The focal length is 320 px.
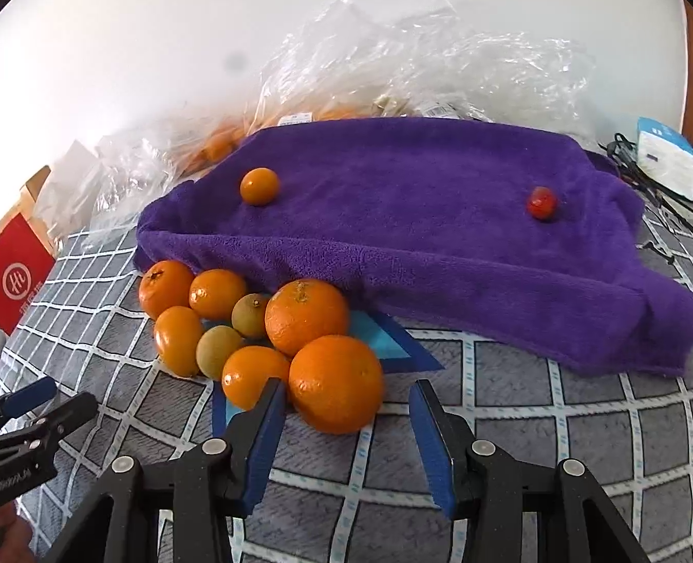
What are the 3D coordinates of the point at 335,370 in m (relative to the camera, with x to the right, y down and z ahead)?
(-0.004, 0.032, 0.109)

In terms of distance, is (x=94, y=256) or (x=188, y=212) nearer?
(x=188, y=212)

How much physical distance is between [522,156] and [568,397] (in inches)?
8.61

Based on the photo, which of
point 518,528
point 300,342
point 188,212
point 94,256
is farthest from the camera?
point 94,256

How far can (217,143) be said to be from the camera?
1.281 ft

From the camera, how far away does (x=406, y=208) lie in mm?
220

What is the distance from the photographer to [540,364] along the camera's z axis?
0.407ft

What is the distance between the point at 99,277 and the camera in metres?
0.257

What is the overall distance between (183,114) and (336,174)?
1.335 ft

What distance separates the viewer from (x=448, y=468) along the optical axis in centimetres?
6.3

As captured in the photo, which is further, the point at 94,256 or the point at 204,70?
the point at 204,70

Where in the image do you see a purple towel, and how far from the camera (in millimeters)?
(418,224), 205 millimeters

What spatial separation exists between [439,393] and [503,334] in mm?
41

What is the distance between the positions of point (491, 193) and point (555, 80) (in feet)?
0.713

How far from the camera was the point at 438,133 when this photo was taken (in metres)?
0.270

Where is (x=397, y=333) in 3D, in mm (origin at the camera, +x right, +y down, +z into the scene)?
(25, 25, 154)

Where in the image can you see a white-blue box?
(668,157)

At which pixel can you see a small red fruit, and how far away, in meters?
(540, 202), 0.179 meters

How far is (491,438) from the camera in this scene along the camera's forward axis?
0.351ft

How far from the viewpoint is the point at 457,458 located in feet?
0.215
